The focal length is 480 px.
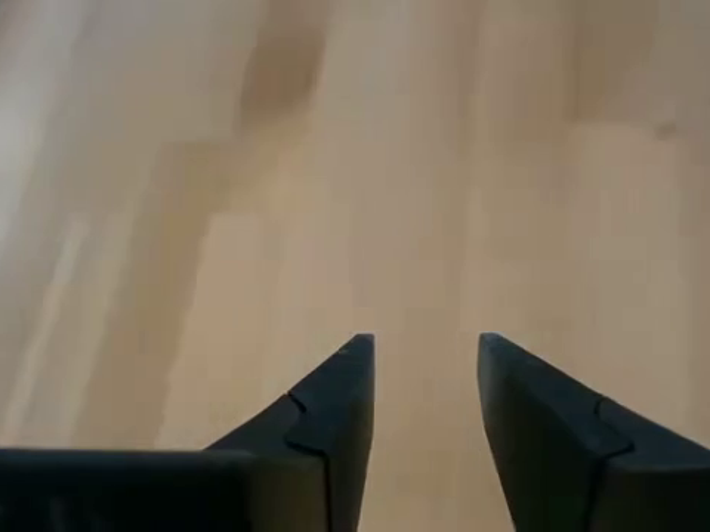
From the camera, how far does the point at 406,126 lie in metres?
0.26

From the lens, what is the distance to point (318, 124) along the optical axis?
273 millimetres

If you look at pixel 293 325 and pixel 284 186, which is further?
pixel 284 186

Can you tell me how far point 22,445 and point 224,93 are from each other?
223 millimetres

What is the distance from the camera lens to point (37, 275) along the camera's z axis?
0.28 metres

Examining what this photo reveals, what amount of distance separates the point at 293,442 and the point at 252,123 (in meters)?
0.25

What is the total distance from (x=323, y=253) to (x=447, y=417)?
0.10m

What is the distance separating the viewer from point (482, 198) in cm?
23.6

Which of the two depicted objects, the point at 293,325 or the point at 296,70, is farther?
the point at 296,70

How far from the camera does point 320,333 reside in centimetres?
23.1

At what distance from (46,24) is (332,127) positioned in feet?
0.83

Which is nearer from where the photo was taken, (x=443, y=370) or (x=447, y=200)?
(x=443, y=370)

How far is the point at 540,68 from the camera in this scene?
252 mm

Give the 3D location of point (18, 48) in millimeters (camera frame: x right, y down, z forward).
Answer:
(-247, -160, 356)

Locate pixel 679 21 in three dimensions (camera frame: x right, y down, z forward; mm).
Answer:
(168, -127, 243)

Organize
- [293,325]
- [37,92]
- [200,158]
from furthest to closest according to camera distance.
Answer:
[37,92] > [200,158] > [293,325]

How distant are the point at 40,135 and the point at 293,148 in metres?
0.18

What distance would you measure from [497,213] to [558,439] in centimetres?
17.8

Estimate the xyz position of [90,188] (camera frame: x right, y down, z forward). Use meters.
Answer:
(-0.161, -0.047, 0.296)

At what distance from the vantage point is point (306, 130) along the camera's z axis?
0.895 ft

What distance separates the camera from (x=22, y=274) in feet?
0.94

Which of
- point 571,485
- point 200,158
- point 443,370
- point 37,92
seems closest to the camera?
point 571,485

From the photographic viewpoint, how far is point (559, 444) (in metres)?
0.07
